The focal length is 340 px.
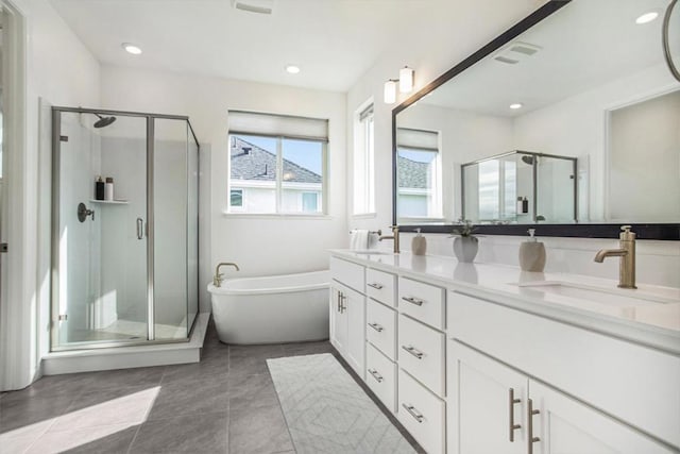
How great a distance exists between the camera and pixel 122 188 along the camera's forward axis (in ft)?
9.47

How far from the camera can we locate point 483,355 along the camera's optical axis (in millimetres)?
1078

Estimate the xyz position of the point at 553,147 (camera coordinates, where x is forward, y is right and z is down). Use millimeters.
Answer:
(1427, 886, -332)

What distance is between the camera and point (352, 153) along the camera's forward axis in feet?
12.8

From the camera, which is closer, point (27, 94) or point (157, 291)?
point (27, 94)

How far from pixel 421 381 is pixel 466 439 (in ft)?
0.98

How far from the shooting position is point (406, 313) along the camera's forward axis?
5.11ft

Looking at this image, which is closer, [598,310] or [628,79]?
[598,310]

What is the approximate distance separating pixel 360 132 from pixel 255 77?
128 centimetres

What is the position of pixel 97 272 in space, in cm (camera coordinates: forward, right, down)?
(282, -200, 38)

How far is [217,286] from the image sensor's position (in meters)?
3.07

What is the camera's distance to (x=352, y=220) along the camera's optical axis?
12.8 ft

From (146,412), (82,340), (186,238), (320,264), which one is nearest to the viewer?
(146,412)

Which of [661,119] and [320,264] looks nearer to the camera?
[661,119]

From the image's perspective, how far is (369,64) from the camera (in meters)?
3.35

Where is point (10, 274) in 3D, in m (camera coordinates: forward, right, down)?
(2.14, -2.06, 0.30)

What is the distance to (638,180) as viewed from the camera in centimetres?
112

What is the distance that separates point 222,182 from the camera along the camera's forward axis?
3.71m

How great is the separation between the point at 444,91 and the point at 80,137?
9.21ft

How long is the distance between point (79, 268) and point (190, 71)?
2176mm

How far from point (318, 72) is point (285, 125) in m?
0.72

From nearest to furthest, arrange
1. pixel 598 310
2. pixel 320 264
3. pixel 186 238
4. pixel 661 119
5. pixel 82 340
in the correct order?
1. pixel 598 310
2. pixel 661 119
3. pixel 82 340
4. pixel 186 238
5. pixel 320 264

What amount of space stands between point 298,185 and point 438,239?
2.22 meters
